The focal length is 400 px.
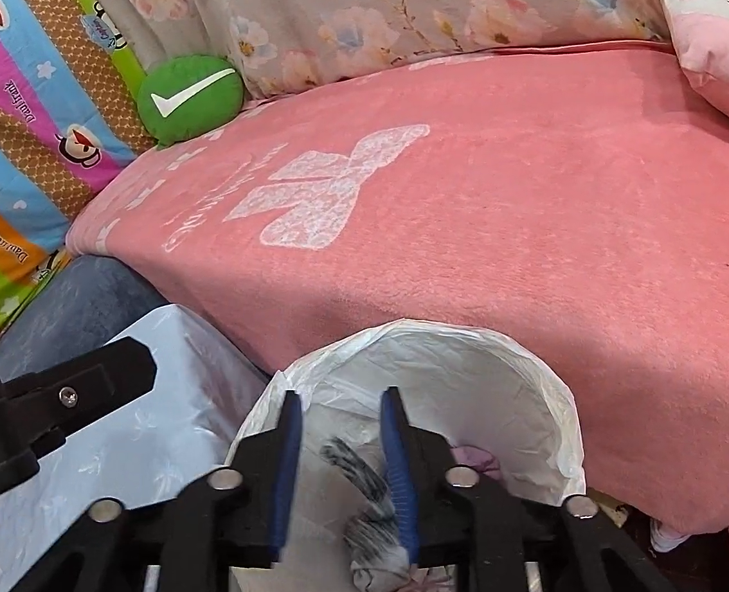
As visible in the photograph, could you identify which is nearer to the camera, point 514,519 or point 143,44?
point 514,519

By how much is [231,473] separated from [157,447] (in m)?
0.31

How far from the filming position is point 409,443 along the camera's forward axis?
97 mm

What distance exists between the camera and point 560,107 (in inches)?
17.32

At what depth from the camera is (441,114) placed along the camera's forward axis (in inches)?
21.00

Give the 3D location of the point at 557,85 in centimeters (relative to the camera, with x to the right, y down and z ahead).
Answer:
(29.5, -31.8, 48.9)

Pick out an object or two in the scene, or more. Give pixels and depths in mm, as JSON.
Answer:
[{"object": "bin", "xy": [530, 365], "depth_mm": 246}]

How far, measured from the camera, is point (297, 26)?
0.85 m

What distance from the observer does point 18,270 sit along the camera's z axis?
798 mm

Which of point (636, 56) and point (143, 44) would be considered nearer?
point (636, 56)

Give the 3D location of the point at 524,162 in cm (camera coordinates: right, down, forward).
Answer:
(16.9, -14.1, 38.0)

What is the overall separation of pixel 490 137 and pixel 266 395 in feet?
1.25

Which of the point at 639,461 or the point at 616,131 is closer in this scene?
the point at 639,461

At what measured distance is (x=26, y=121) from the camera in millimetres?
725

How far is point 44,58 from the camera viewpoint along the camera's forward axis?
2.326 ft

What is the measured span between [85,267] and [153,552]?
1.01 m

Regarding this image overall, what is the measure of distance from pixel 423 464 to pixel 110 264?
35.34 inches

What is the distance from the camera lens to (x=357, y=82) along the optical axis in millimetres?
839
